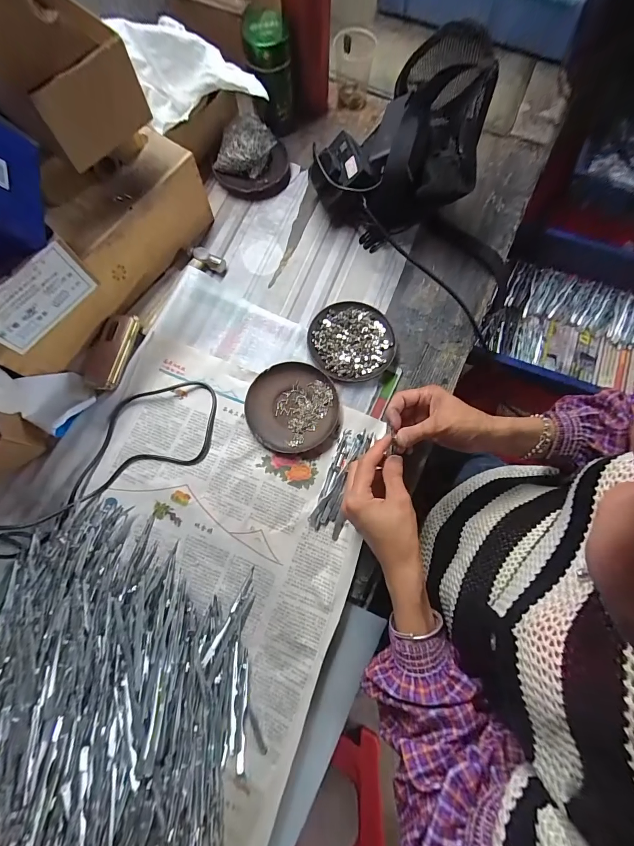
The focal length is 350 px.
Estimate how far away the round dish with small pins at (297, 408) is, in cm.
44.8
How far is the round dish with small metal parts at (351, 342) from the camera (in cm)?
47.2
